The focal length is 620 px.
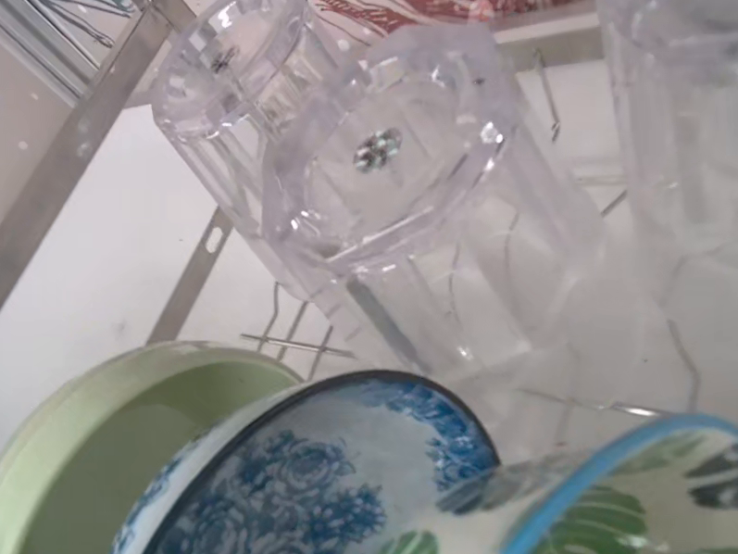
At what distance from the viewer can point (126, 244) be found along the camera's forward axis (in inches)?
19.88

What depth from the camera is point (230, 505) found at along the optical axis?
5.04 inches

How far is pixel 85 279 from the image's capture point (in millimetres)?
514

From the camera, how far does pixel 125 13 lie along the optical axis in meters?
0.601
